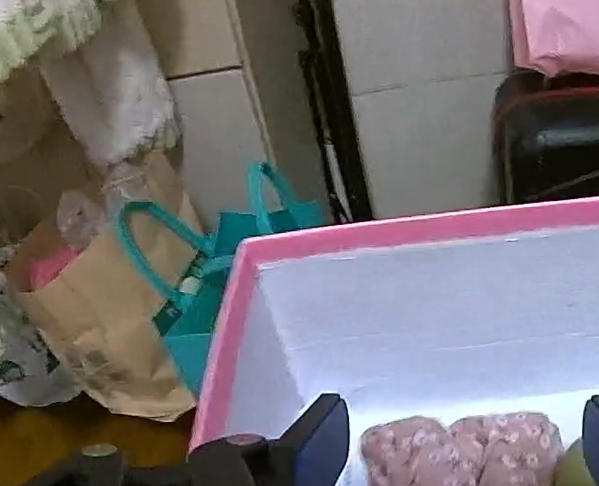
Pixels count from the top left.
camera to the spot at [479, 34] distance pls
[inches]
~34.4 inches.
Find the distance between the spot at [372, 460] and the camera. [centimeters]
~23.9 centimeters.
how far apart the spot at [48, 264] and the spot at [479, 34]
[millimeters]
~722 millimeters.
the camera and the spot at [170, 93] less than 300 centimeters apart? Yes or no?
Yes.
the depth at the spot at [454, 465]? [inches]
~8.9 inches.
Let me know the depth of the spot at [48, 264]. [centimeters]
~97.0 centimeters.
